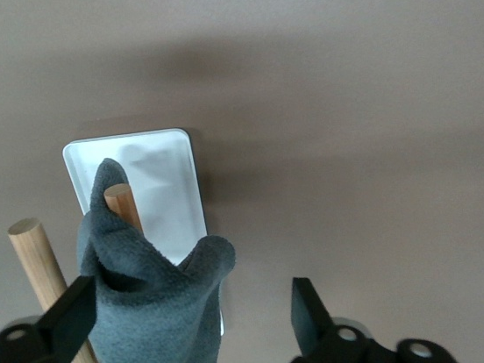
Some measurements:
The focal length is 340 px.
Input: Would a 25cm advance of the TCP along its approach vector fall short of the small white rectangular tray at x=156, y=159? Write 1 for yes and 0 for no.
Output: 0
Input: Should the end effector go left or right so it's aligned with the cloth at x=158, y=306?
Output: Left for the cloth at x=158, y=306.
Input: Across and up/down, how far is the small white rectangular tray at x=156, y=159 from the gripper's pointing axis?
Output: Shift 40mm to the left and 49mm up.
